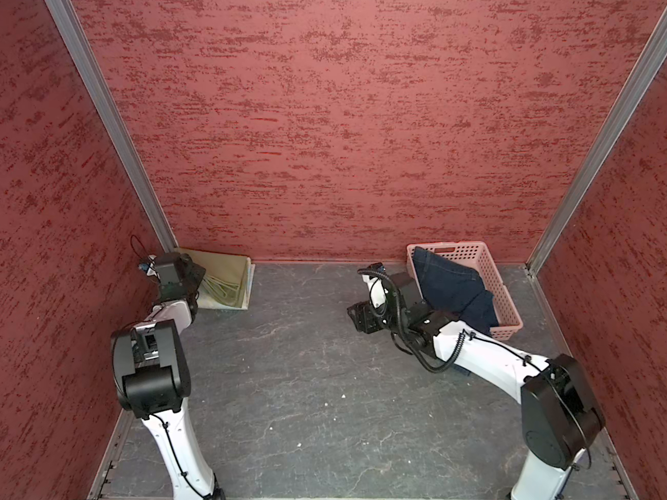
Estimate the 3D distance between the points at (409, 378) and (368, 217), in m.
0.491
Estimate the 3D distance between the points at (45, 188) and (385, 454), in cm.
88.6
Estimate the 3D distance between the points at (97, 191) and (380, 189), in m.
0.701
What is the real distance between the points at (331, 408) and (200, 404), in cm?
32.6
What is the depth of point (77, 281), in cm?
79.5
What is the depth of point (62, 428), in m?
0.754
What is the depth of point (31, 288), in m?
0.676
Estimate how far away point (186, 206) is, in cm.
110.6
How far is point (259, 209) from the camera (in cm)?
110.8
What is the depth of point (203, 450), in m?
0.854
